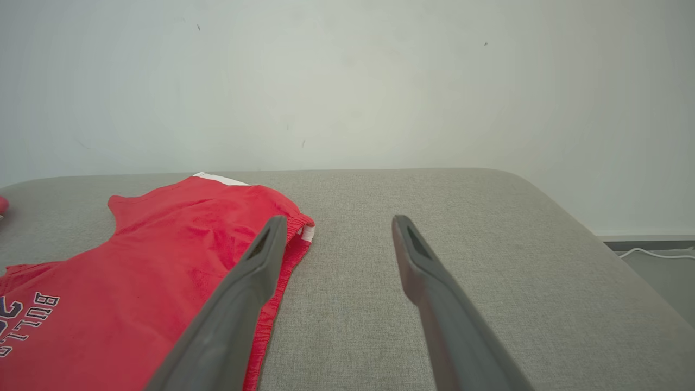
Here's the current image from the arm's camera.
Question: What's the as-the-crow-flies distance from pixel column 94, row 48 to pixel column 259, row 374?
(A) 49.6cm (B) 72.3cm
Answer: (B) 72.3cm

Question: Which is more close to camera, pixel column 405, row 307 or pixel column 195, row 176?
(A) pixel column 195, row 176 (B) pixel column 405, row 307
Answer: (B) pixel column 405, row 307

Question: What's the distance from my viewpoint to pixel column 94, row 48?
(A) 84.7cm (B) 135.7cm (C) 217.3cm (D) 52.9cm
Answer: (D) 52.9cm

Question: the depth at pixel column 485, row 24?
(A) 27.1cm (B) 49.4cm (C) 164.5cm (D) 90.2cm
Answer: (B) 49.4cm

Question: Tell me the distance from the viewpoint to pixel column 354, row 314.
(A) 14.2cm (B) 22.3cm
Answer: (B) 22.3cm

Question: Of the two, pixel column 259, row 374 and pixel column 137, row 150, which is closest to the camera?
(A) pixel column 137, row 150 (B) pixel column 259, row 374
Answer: (B) pixel column 259, row 374

